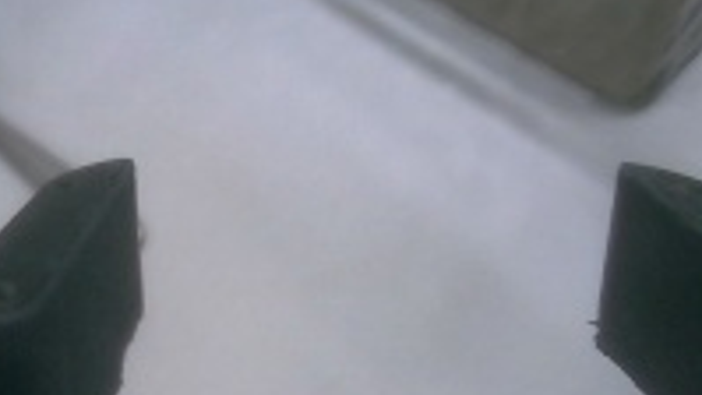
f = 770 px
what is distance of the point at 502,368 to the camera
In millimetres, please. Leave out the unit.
197

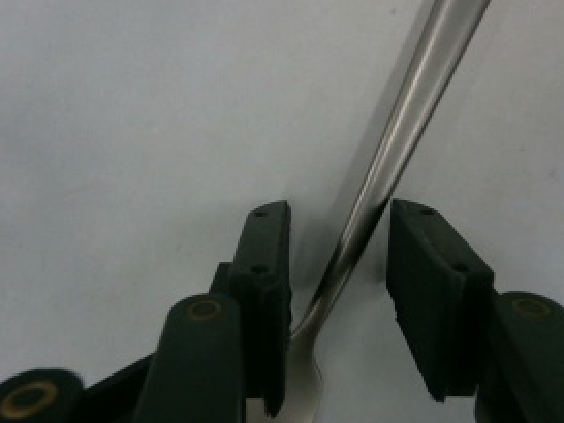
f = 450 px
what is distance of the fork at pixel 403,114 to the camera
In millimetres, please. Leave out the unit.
108

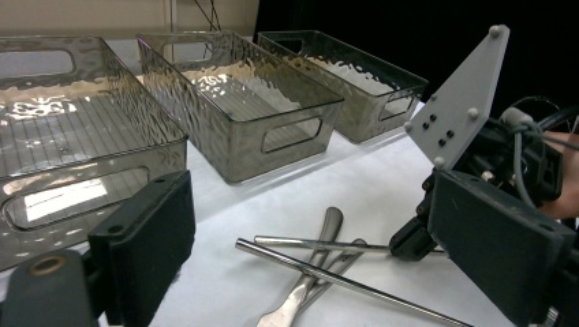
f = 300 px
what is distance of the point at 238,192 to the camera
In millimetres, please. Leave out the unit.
304

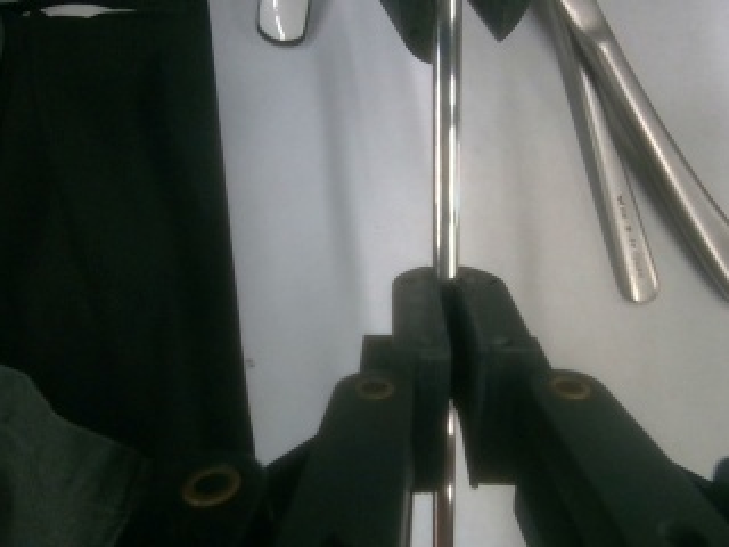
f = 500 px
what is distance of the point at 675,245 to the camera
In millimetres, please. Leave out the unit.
169

